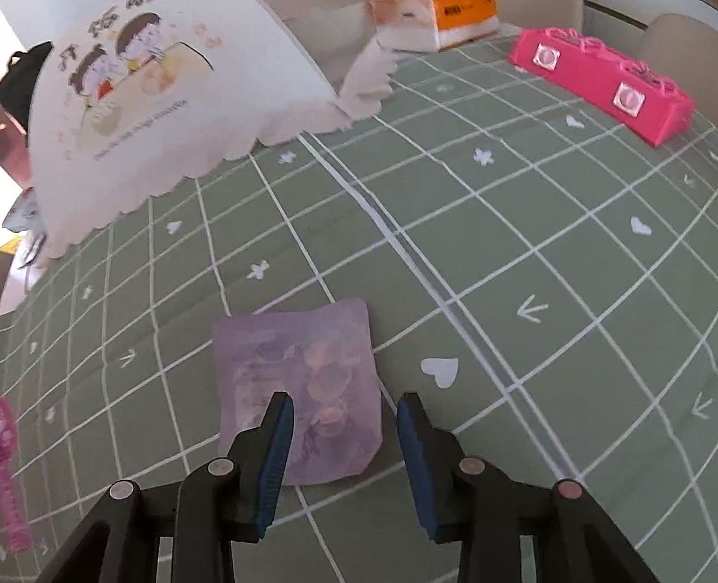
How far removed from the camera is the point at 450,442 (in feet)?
0.288

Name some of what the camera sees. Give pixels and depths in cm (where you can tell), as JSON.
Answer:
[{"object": "tablecloth", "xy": [539, 272], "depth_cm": 14.4}, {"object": "long pink box", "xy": [601, 86]}, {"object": "orange tissue box", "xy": [437, 12]}, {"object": "purple packet", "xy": [299, 387], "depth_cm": 13.8}]

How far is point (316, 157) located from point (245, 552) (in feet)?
0.775

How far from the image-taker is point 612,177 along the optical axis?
166mm

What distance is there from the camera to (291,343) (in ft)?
0.490

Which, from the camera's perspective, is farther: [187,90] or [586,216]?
[187,90]

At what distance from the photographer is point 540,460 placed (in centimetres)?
10.3

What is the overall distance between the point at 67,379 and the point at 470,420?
0.864 feet

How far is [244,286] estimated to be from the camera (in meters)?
0.176

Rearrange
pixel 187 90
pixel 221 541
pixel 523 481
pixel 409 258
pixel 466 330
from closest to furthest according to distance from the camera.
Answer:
pixel 221 541 < pixel 523 481 < pixel 466 330 < pixel 409 258 < pixel 187 90

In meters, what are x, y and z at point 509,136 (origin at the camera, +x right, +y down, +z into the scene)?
(0.104, -0.108, 0.201)

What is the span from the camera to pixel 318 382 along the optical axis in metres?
0.138

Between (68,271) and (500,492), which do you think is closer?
(500,492)

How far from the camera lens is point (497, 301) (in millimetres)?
141

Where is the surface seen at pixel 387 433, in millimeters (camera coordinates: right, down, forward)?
(11, 54, 122)

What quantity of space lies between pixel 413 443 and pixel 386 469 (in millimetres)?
34

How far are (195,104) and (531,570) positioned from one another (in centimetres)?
37.3

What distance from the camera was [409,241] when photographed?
0.168 metres
